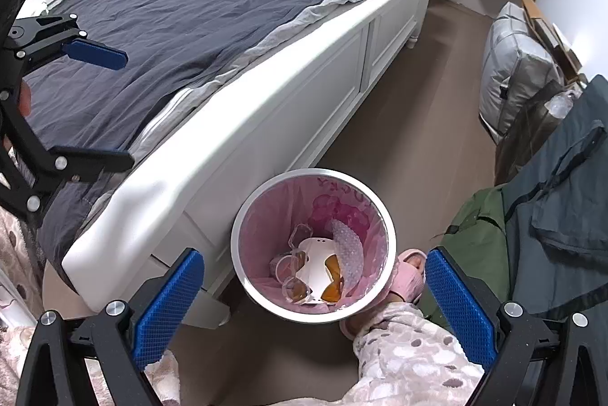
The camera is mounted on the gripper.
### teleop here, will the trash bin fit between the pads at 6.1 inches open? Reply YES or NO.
NO

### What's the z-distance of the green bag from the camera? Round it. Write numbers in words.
nineteen inches

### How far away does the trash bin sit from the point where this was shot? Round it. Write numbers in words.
twenty-one inches

